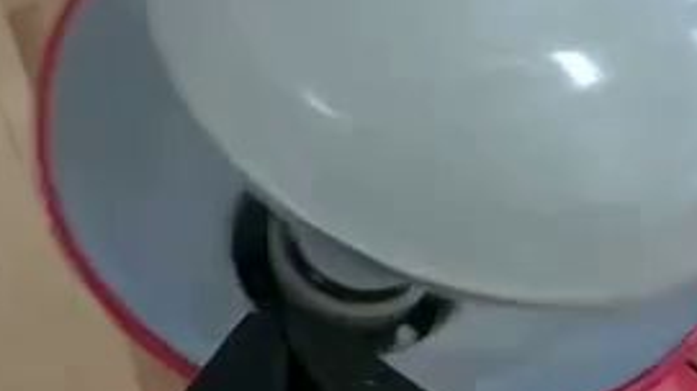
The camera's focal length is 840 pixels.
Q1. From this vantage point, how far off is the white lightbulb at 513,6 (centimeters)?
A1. 10.6 cm

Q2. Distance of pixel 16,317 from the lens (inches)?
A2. 11.0 in

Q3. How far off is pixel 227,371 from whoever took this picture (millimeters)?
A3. 85 mm

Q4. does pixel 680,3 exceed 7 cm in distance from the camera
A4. yes

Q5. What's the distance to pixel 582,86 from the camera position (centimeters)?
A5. 10.7 cm

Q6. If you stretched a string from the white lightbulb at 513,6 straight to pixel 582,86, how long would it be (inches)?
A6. 0.5 in

